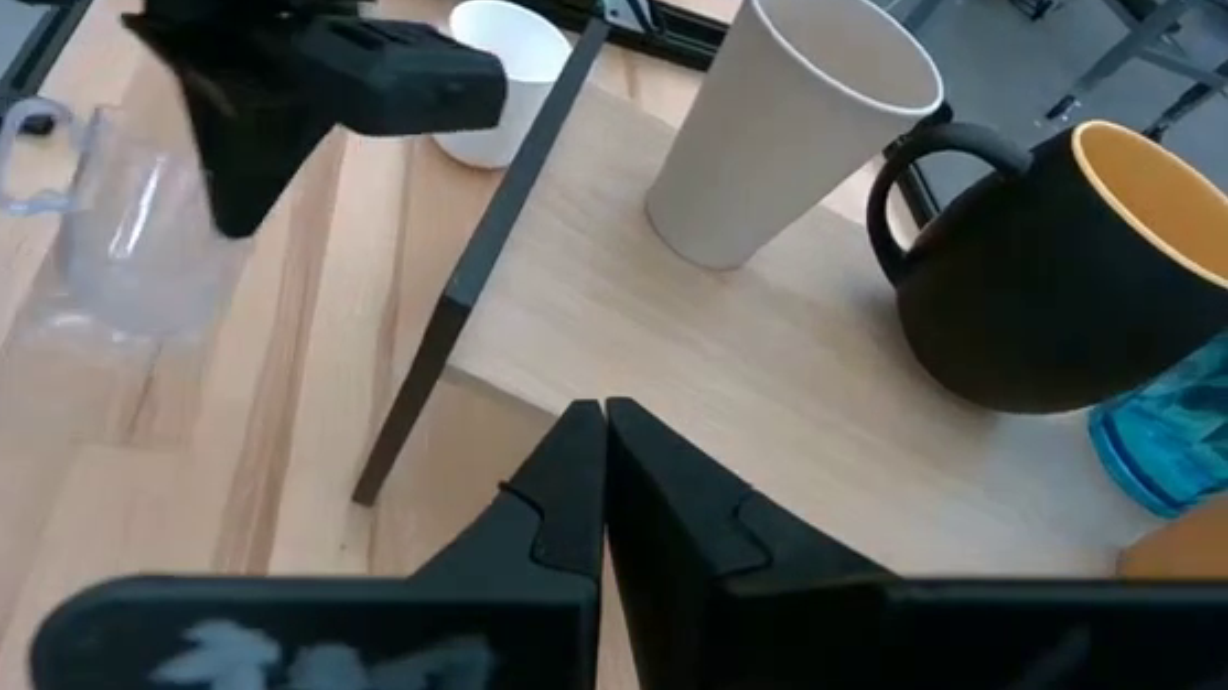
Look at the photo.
Operator: From this photo, how wide is the cup located at (x=823, y=82) (cm)?
Robot: ~6.8 cm
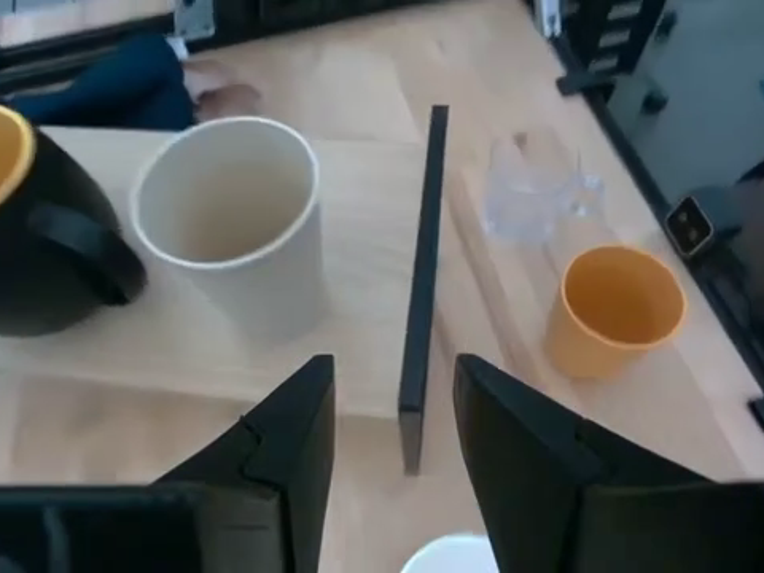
Operator: From this photo, how wide is the beige cup located at (x=619, y=301) (cm)?
Robot: ~7.7 cm
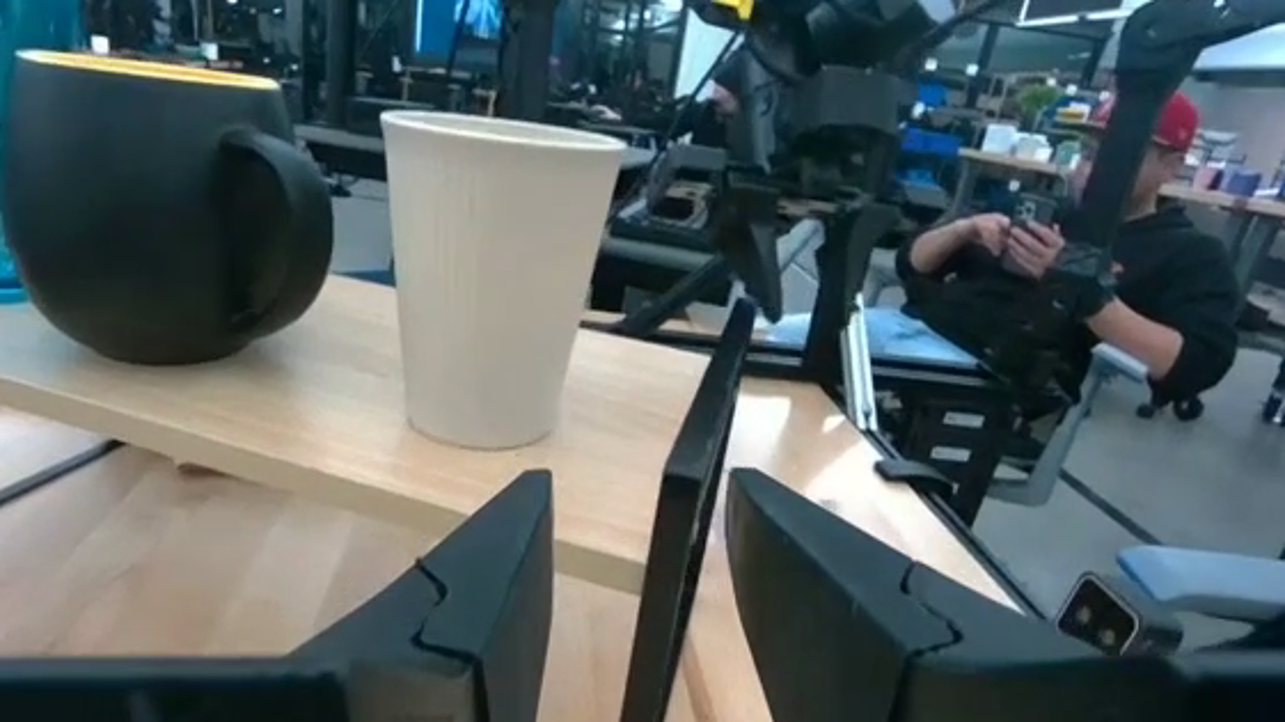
Operator: From this photo, how wide is the dark mug located at (x=166, y=198) (cm)?
Robot: ~10.9 cm
